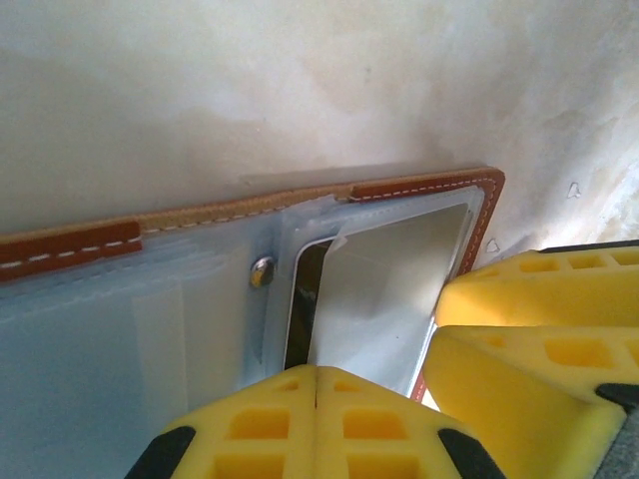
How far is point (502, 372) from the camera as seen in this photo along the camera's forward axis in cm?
7.4

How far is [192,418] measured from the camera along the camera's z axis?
67mm

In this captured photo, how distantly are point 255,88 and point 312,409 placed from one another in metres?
0.055

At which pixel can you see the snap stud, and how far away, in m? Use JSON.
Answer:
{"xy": [263, 269], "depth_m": 0.074}

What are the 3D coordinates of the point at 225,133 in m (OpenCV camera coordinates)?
(-0.014, -0.018, 0.063)

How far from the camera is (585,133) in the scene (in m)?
0.141

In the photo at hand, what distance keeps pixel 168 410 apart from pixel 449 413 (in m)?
0.060

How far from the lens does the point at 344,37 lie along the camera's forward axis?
0.219ft

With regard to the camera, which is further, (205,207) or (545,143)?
(545,143)

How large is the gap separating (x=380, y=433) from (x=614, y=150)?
0.547 feet

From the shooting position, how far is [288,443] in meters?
0.060

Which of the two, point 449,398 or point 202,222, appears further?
point 449,398

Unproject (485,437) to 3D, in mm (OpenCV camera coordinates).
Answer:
(35, 39, 78)

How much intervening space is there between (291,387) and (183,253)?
1.44 inches

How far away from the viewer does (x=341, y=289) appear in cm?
8.4

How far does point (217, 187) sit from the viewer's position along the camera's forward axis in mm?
67

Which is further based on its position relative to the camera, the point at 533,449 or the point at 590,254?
the point at 590,254

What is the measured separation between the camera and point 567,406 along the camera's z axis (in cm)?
6.2
